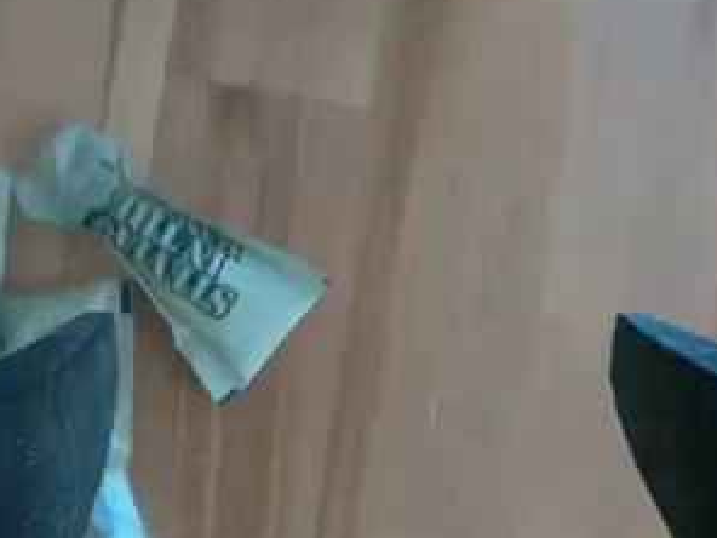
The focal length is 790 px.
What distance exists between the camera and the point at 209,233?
6.06 inches

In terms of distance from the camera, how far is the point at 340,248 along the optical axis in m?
0.166

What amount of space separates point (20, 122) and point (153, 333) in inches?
1.95

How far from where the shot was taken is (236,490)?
0.160m

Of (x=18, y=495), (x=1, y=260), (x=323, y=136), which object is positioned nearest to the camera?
(x=18, y=495)

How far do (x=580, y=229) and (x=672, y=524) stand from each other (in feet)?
0.298

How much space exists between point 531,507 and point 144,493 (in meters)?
0.082

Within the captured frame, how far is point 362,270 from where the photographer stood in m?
0.167

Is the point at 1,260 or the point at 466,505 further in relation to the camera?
the point at 466,505

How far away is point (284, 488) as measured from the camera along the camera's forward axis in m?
0.163

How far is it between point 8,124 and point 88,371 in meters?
0.079

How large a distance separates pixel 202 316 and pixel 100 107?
4.7 cm

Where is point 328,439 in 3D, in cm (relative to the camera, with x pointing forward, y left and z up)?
(16.5, 0.7, -3.5)

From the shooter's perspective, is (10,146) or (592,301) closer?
(10,146)

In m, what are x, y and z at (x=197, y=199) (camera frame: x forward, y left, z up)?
(0.158, 0.033, 0.014)

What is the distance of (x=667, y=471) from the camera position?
0.322 ft

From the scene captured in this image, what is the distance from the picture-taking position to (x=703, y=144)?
7.39 inches

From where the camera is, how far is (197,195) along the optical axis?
158mm

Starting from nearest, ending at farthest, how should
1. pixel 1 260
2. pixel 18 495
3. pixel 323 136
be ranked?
pixel 18 495
pixel 1 260
pixel 323 136

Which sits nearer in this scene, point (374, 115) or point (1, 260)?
point (1, 260)

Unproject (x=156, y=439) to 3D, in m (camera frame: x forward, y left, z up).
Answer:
(0.156, 0.040, -0.034)

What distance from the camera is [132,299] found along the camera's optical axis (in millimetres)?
153

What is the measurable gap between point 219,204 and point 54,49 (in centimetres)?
4.5
